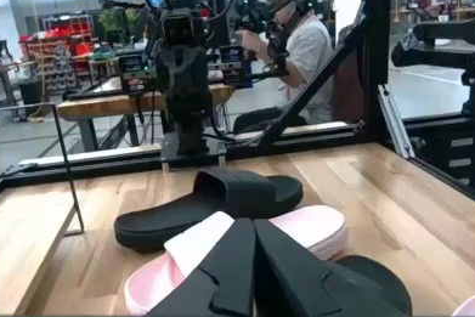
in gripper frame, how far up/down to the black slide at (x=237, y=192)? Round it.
6 inches down
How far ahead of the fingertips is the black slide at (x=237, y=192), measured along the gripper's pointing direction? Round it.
14 inches
